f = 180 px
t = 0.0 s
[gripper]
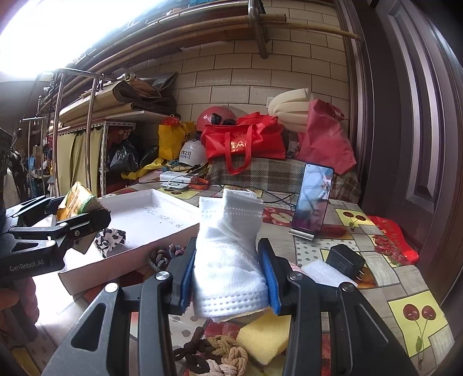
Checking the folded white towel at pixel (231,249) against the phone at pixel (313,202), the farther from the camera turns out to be the phone.
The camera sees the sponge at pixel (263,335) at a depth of 0.12 metres.
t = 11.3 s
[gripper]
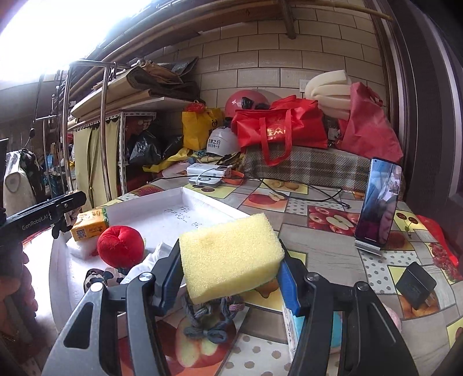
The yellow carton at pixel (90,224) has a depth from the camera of 0.21 metres.
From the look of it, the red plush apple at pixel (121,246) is 0.19 metres from the camera.
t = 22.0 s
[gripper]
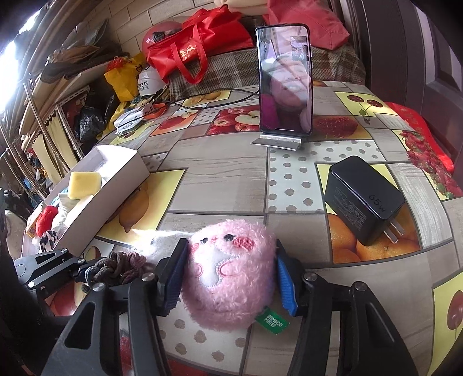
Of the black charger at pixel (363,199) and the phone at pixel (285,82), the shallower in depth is the black charger.
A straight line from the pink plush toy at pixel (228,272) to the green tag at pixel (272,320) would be 0.04 metres long.
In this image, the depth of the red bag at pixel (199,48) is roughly 0.43 metres.
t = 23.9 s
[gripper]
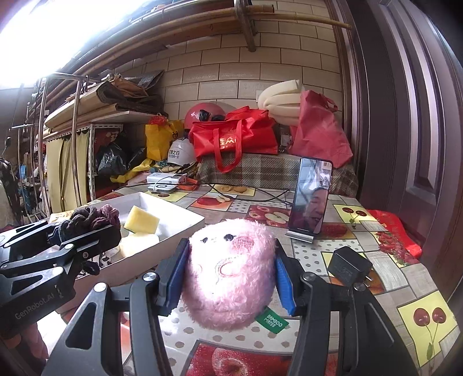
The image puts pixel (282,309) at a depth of 0.17 metres.
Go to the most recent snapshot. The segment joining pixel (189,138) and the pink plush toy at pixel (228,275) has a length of 0.87 metres.
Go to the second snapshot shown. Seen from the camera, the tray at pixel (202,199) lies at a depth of 0.37 metres.
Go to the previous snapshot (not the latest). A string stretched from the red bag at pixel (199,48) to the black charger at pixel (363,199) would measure 0.62 metres.
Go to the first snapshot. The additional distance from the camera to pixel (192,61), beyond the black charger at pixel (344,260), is 0.84 metres.
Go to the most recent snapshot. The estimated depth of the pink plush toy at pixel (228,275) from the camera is 0.08 metres.
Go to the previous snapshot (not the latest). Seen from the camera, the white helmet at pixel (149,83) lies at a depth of 0.66 metres.
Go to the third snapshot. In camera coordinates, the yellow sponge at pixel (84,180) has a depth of 0.21 metres.
